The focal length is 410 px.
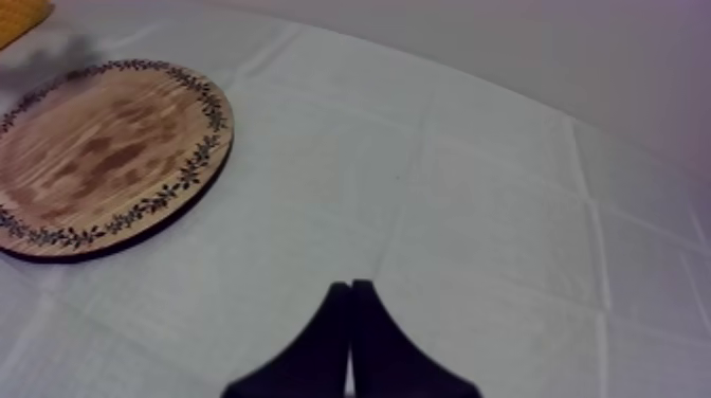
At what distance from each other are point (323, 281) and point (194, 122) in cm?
21.0

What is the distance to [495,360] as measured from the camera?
0.286 metres

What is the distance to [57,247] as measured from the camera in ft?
0.811

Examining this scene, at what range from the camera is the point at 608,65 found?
21.36 inches

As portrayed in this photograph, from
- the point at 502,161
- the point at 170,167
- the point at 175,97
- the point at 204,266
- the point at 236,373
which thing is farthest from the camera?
the point at 502,161

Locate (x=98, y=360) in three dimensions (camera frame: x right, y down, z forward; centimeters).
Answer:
(-17.6, 10.5, 21.3)

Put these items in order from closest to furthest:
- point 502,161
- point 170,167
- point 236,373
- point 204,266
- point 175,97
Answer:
point 236,373, point 204,266, point 170,167, point 175,97, point 502,161

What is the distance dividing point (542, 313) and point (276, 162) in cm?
27.8

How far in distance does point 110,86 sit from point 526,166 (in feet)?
1.653

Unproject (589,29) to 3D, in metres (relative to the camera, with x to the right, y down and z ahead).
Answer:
(0.339, -0.262, 0.522)

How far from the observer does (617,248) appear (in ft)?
1.326

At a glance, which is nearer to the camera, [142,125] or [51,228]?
[51,228]

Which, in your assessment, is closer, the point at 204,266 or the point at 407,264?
the point at 204,266

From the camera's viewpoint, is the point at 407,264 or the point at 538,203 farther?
the point at 538,203

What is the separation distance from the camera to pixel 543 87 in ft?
1.927

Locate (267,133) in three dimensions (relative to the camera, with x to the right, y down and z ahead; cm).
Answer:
(-10.2, -6.8, 40.8)

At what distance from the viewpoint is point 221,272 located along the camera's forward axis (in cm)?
28.6

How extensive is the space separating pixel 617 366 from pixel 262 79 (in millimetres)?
489

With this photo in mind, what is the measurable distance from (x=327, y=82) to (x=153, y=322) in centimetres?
35.4

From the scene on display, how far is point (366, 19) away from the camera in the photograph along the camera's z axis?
584 millimetres

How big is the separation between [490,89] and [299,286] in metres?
0.437

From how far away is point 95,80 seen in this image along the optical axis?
1.309ft

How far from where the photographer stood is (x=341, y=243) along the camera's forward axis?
332 mm
